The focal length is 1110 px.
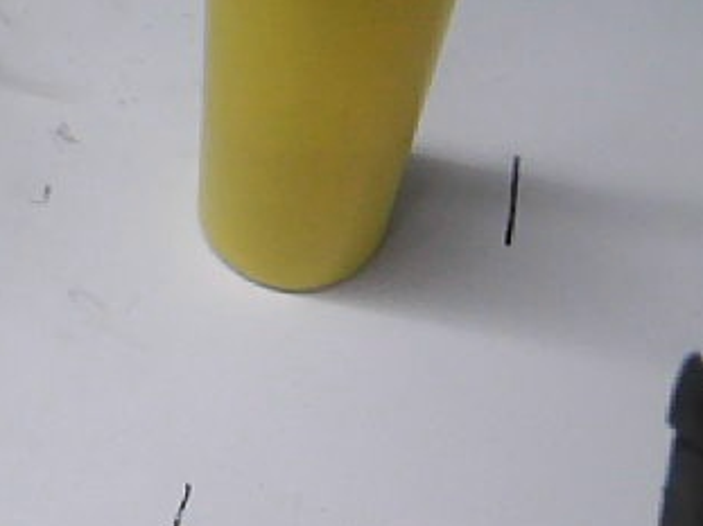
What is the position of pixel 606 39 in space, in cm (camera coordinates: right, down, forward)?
(9.8, -8.6, 43.1)

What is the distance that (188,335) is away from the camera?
344mm

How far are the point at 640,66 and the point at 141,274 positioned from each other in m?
0.207

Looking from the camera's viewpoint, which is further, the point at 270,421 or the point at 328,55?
the point at 270,421

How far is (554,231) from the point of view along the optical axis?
15.08 inches

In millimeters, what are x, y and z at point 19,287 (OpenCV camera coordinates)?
(-104, 8, 343)

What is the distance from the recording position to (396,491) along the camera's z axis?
1.078 ft

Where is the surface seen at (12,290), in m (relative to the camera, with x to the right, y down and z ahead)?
(-0.106, 0.009, 0.343)

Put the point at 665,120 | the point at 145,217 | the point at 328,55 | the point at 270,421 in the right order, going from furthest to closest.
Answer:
1. the point at 665,120
2. the point at 145,217
3. the point at 270,421
4. the point at 328,55

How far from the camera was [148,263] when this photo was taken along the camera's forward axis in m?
0.355

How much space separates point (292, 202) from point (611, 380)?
4.74 inches

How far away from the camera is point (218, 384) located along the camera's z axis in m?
0.337

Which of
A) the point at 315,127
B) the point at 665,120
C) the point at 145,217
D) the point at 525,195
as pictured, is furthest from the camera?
the point at 665,120

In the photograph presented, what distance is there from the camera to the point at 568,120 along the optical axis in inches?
16.09

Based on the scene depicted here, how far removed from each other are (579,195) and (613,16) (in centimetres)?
8.9

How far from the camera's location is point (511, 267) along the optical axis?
1.225ft

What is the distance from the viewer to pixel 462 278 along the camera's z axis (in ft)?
1.209

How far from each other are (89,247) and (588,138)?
0.596 feet

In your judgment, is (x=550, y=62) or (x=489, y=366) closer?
(x=489, y=366)

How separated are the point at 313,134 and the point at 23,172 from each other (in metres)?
0.133

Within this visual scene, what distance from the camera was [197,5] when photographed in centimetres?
41.4

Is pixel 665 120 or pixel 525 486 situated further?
pixel 665 120

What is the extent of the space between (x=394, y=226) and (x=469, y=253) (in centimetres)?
2.6
